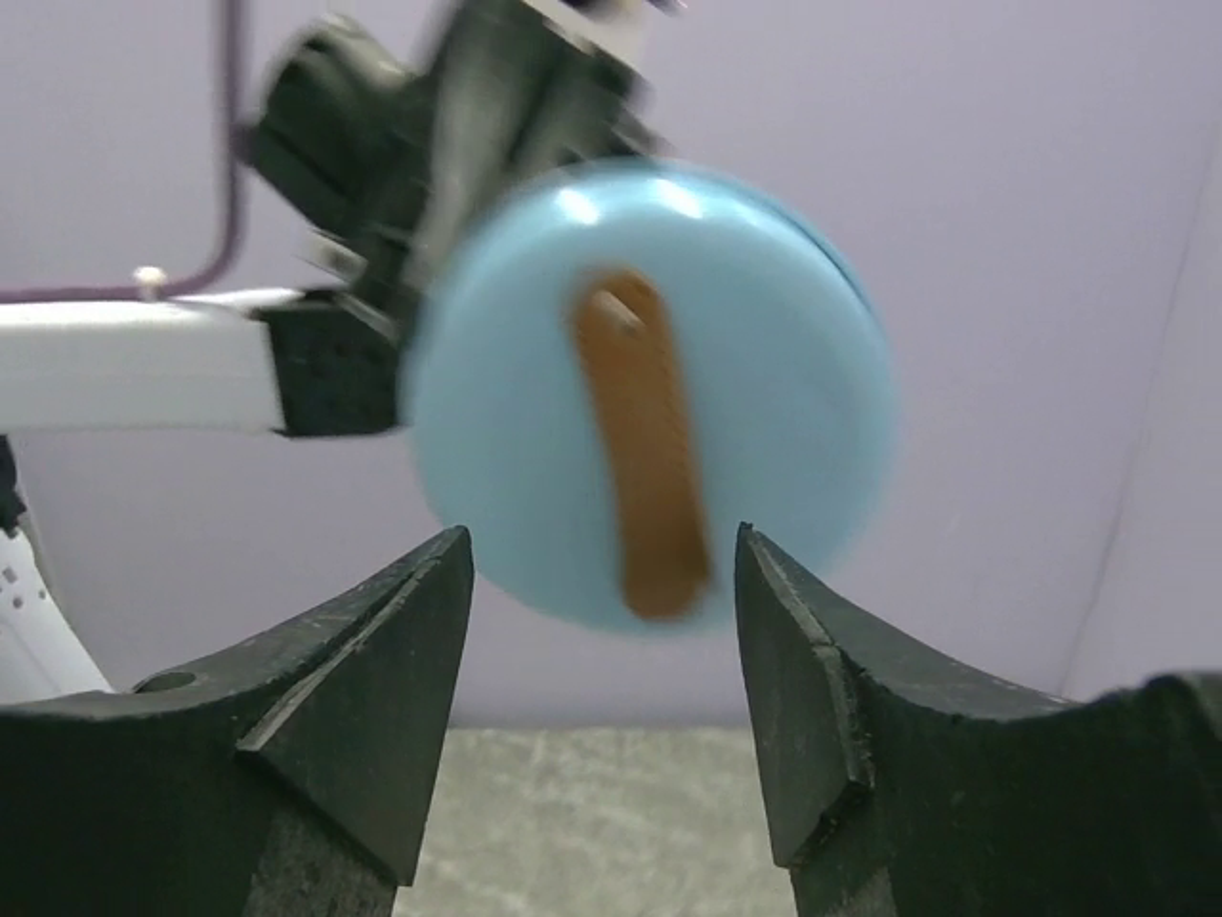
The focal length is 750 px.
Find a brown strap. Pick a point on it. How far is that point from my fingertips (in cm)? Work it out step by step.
Where the fingertips would meet: at (598, 547), depth ≈ 14.9 cm
Brown strap: at (621, 325), depth ≈ 14.4 cm
Forward = object depth − fingertip depth = 14.4 − 14.9 = -0.5 cm
Right of the fingertips ≈ 0.5 cm
Down from the fingertips ≈ -4.3 cm
Distance = √(forward² + right² + down²) = √((-0.5)² + 0.5² + (-4.3)²) = 4.4 cm
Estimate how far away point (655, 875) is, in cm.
58.0
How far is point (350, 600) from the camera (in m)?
0.105
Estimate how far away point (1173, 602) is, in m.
0.629
